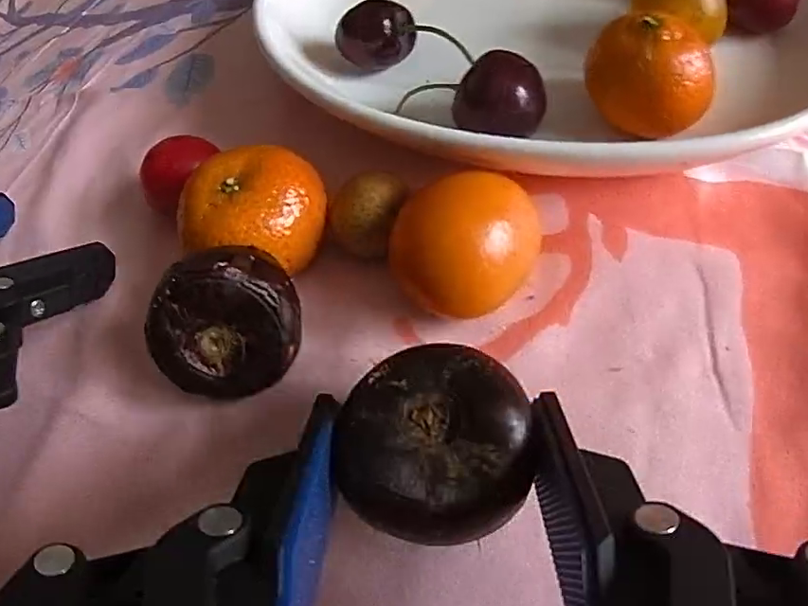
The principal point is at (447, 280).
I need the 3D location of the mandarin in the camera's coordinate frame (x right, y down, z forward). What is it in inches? (-2.0, -0.6, 5.9)
